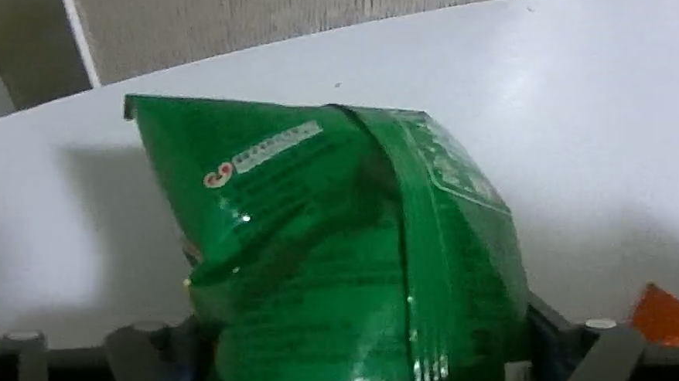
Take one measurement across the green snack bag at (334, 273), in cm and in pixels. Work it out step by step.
True span ≈ 7.3 cm
Edges: (188, 278), (522, 267)
Span in pixels = √((522 - 188)² + (278 - 267)²) = 334 px
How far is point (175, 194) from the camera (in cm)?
13.4
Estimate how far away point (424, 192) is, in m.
0.116
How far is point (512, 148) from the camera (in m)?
0.218
